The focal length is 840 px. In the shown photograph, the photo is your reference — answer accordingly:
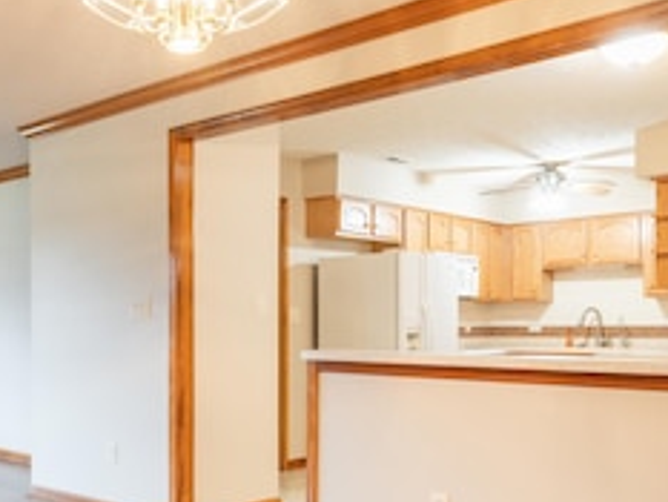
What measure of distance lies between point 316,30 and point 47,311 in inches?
104

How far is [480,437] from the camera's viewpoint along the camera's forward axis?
3431 mm

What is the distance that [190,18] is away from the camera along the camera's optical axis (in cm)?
224

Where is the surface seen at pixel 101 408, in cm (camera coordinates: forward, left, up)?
(495, 144, -97)

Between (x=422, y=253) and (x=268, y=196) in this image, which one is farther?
(x=422, y=253)

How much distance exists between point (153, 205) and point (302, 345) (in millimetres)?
2254

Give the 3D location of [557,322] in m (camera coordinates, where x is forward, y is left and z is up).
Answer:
(8.24, -2.01, -0.71)

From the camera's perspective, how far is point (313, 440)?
400 centimetres

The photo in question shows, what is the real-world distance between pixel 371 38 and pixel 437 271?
127 inches

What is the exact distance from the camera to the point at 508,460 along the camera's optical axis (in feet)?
11.0

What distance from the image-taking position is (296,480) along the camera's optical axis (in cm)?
616

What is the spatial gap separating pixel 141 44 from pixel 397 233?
11.7ft

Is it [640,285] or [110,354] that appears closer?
[110,354]

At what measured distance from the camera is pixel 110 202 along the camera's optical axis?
16.5 feet

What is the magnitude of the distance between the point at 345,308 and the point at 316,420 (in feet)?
8.81

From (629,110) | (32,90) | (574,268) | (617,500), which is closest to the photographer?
(617,500)

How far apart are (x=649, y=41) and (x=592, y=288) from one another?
4345mm

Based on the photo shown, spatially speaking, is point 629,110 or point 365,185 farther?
point 365,185

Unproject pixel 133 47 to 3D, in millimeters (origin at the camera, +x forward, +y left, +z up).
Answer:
(4061, 975, 958)

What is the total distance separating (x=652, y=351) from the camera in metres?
7.61

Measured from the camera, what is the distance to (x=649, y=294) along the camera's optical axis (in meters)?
7.55

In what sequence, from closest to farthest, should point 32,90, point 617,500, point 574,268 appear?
point 617,500 → point 32,90 → point 574,268

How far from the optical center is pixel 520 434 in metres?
3.33
